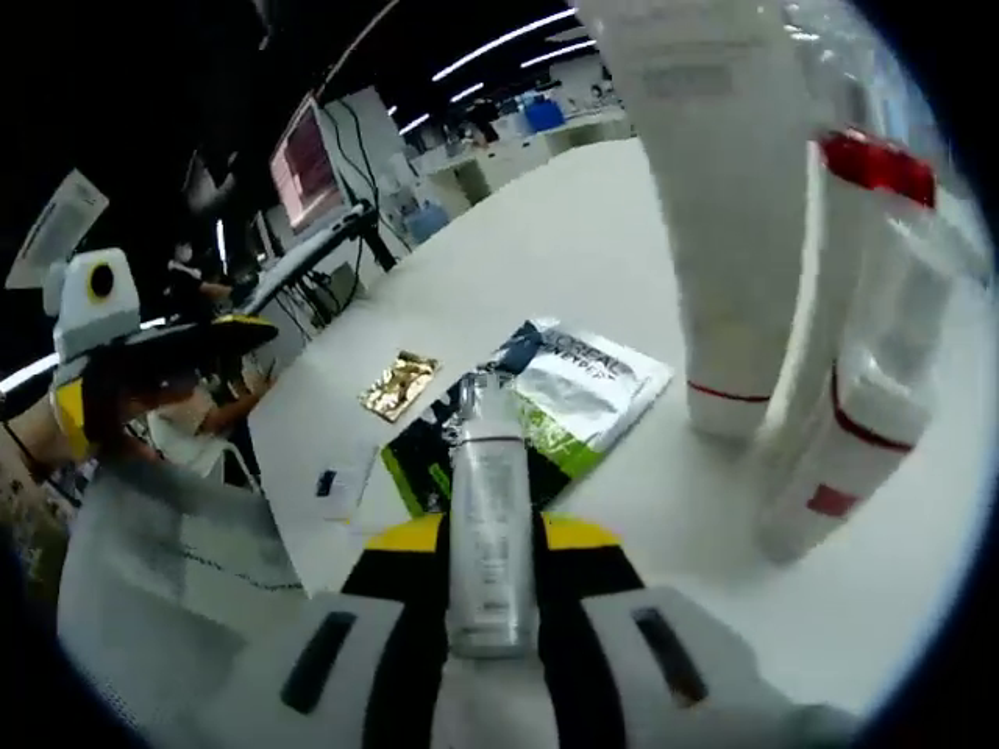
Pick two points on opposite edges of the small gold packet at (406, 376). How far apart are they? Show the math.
Real size ≈ 6.2 cm
Edge pixels: (375, 412), (423, 358)
Size in the image = √((423 − 375)² + (412 − 358)²) = 72 px
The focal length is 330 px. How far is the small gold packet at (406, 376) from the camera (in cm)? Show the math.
Depth = focal length × real size / size in the image = 330 × 6.2 / 72 = 28.4 cm
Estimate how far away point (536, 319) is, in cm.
24.9
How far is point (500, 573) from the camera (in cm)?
8.5
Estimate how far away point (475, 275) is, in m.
0.364
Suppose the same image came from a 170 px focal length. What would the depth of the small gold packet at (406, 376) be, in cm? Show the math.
Depth = focal length × real size / size in the image = 170 × 6.2 / 72 = 14.6 cm
